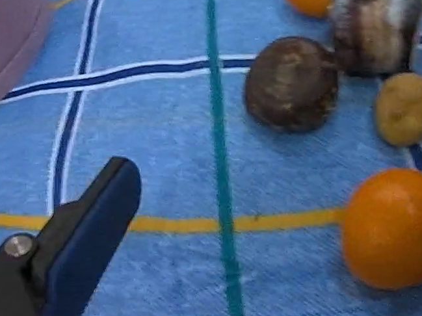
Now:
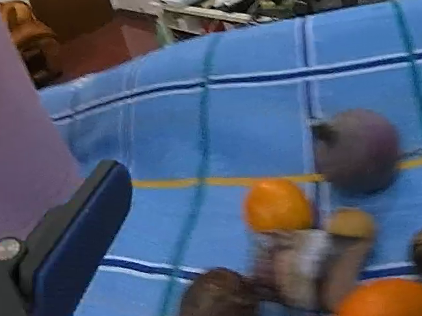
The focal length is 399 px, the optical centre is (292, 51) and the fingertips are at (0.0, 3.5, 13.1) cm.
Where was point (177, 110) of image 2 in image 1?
out of view
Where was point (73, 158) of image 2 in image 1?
out of view
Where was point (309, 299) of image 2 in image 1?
[399, 54]
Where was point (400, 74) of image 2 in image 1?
out of view
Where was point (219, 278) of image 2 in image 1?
[292, 48]
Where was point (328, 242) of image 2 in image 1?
out of view
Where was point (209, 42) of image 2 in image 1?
out of view
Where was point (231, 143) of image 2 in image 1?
out of view
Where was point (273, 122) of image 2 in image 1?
out of view
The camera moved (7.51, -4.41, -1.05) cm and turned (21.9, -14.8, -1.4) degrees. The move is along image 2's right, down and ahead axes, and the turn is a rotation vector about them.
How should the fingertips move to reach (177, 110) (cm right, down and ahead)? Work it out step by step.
Match in image 1: out of view, so can't triangulate
Depth ≈ 29.9 cm
Right of the camera ≈ -9.0 cm
Down from the camera ≈ 4.7 cm
Offset = (right, down, depth) − fingertips = (-9.0, 4.7, 29.9) − (0.0, 3.5, 13.1) = (-9.0, 1.2, 16.8) cm
Would closing now pinch that exact spot? no
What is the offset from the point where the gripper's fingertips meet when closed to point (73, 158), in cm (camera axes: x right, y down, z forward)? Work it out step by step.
Match in image 1: out of view, so can't triangulate
Depth ≈ 29.8 cm
Right of the camera ≈ -19.0 cm
Down from the camera ≈ 9.3 cm
Offset = (right, down, depth) − fingertips = (-19.0, 9.3, 29.8) − (0.0, 3.5, 13.1) = (-19.0, 5.8, 16.7) cm
Would closing now pinch that exact spot? no
